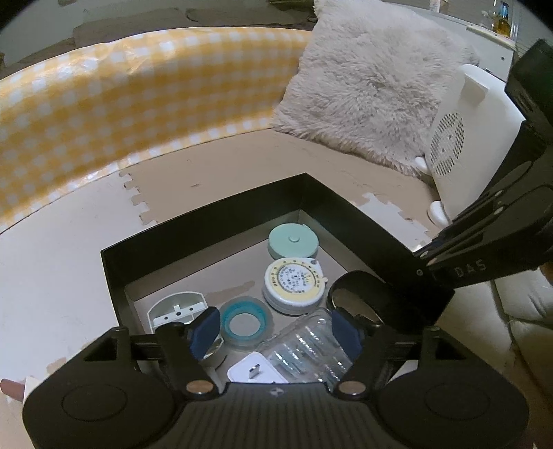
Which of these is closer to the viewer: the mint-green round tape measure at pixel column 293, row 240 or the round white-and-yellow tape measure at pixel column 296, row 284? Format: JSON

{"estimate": "round white-and-yellow tape measure"}

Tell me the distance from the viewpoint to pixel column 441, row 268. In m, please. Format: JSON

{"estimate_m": 0.118}

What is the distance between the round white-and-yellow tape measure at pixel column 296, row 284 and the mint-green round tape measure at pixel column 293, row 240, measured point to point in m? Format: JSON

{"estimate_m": 0.056}

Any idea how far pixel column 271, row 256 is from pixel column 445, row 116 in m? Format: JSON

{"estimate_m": 0.371}

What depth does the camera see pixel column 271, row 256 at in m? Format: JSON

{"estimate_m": 0.254}

